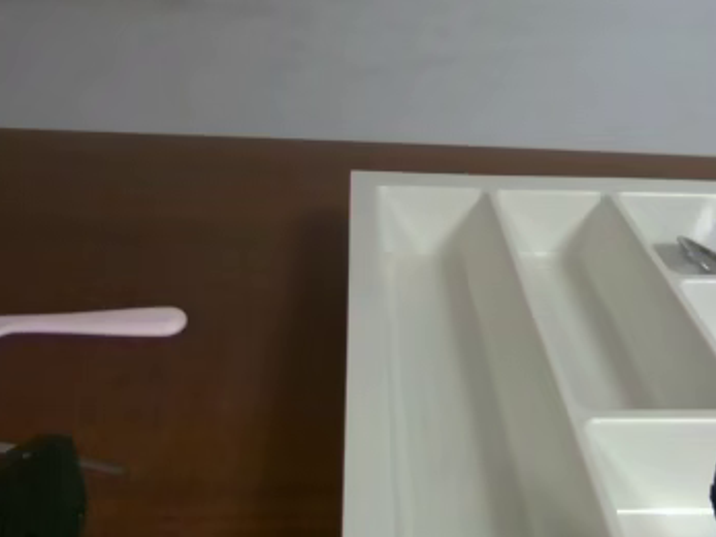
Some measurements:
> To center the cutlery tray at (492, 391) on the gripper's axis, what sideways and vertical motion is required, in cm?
Right by 4.8 cm / down by 16.9 cm.
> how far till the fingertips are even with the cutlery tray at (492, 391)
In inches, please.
Approx. 8.7 in.
